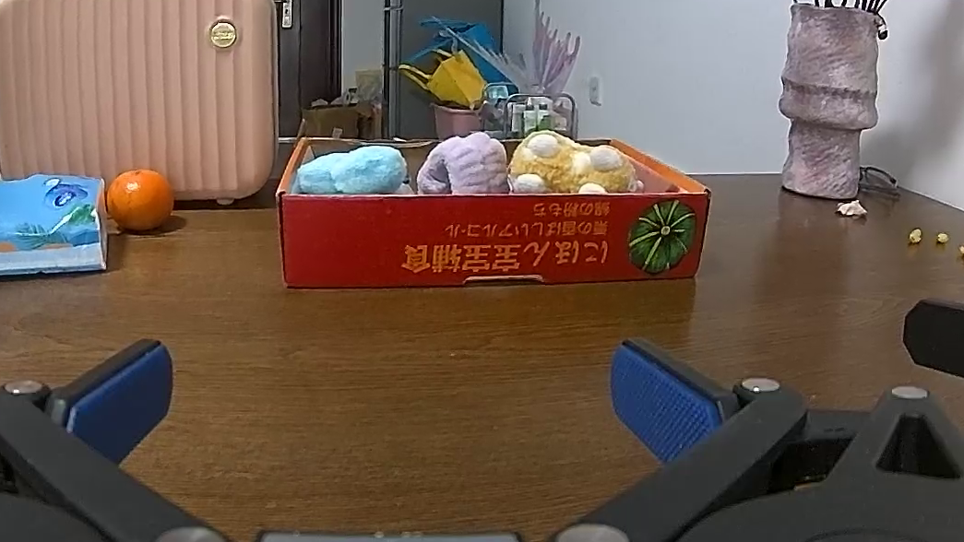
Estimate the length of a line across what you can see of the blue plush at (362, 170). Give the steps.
Actual size ≈ 8.4 cm
Edge pixels: (297, 170), (406, 170)
Size in pixels = 406 - 297 = 109 px
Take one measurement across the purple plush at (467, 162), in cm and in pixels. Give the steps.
Actual size ≈ 7.2 cm
Edge pixels: (422, 164), (507, 162)
Size in pixels = √((507 - 422)² + (164 - 162)²) = 85 px
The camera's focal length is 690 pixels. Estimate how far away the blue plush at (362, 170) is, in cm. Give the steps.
Distance from the camera = focal length × actual size / size in pixels = 690 × 8.4 / 109 = 53.2 cm
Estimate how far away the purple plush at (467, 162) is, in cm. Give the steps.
Distance from the camera = focal length × actual size / size in pixels = 690 × 7.2 / 85 = 58.4 cm
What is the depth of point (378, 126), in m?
4.33
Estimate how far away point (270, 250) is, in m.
0.57
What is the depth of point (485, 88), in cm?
275.3
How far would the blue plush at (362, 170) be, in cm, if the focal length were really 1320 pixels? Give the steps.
Distance from the camera = focal length × actual size / size in pixels = 1320 × 8.4 / 109 = 101.7 cm
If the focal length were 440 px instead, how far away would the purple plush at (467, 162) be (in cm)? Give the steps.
Distance from the camera = focal length × actual size / size in pixels = 440 × 7.2 / 85 = 37.3 cm
